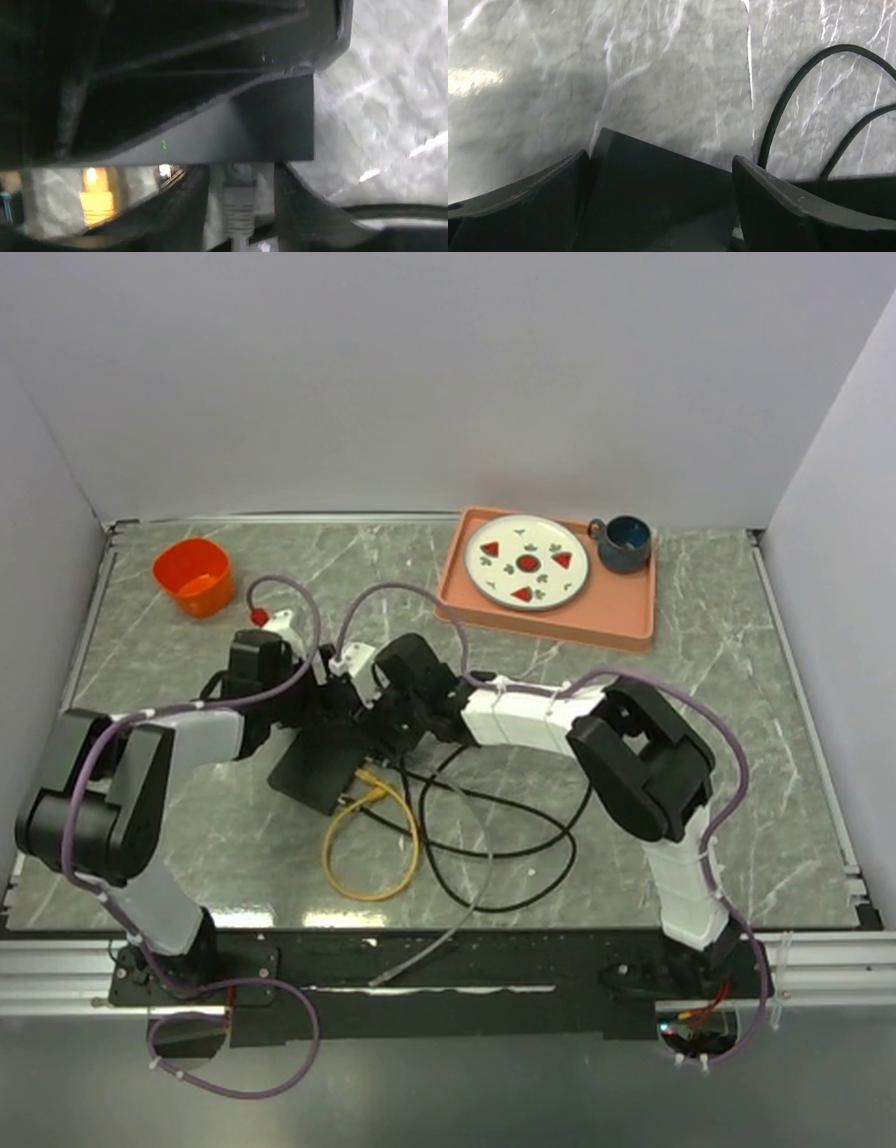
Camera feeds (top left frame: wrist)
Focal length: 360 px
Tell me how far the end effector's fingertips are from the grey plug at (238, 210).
21 mm.
